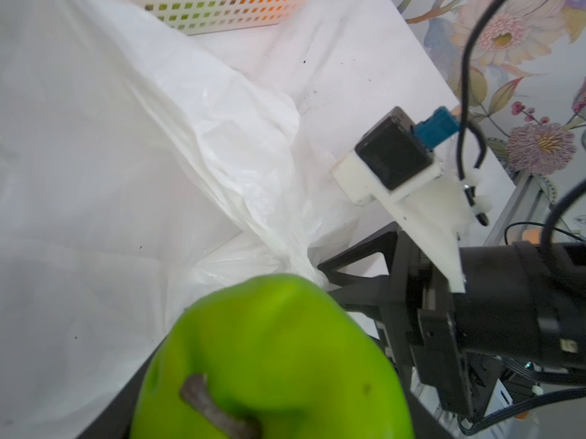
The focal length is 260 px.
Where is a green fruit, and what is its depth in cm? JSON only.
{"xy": [345, 385], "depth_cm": 5.6}
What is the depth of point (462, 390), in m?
0.133
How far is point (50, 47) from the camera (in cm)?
20.4
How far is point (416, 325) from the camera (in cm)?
14.3
